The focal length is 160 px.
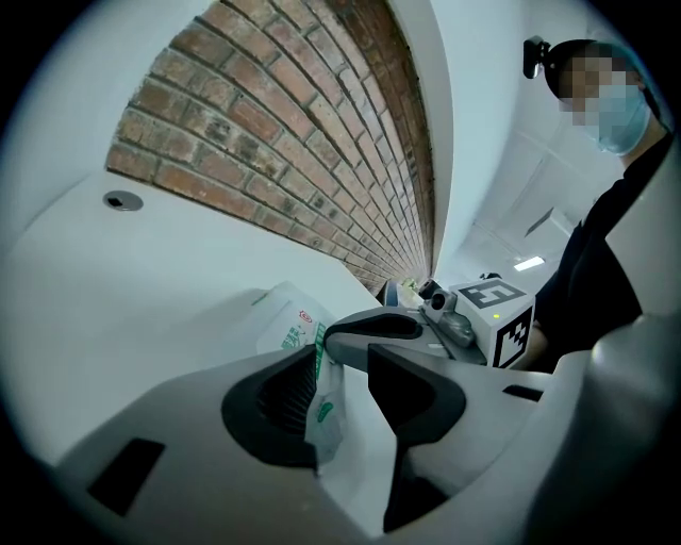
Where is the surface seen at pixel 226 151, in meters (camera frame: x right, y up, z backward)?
(-0.233, 0.244, -0.238)

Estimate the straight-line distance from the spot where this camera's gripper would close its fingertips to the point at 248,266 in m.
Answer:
0.234

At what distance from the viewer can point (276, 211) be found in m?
0.412

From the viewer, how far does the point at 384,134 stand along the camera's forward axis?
1.441 ft

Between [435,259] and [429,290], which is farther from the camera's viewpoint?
[429,290]

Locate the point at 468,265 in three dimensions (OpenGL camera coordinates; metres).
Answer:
(3.284, 0.168, -3.517)

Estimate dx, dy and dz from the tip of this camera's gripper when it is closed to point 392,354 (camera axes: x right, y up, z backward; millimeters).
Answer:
(23, 3, 20)

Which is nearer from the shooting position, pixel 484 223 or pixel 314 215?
pixel 314 215

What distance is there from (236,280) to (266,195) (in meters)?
0.258

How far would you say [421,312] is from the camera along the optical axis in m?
0.171

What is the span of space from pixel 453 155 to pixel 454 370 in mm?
819

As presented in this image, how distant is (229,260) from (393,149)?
0.647 m

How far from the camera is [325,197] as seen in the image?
0.487m

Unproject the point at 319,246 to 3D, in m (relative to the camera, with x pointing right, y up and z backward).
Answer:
(-0.086, 0.102, -0.629)

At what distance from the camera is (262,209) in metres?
0.382

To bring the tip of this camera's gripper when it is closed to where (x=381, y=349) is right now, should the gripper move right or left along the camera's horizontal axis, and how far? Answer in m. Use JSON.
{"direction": "right", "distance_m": 0.018}

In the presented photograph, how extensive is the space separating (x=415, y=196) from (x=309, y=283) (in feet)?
2.778

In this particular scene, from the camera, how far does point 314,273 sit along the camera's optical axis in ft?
1.476

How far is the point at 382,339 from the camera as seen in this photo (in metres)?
0.127

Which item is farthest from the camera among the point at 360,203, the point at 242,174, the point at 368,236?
the point at 368,236

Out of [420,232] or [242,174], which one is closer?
[242,174]

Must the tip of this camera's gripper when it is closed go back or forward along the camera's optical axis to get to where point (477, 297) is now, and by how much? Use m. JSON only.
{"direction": "forward", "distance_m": 0.020}

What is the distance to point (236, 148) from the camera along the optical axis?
0.247m

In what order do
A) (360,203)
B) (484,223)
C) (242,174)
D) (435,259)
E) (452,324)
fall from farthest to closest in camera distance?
(484,223) > (435,259) > (360,203) > (242,174) > (452,324)

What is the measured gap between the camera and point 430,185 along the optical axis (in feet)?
2.865

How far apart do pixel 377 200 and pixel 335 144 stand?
1.107ft

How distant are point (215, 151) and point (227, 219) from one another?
5.90 inches
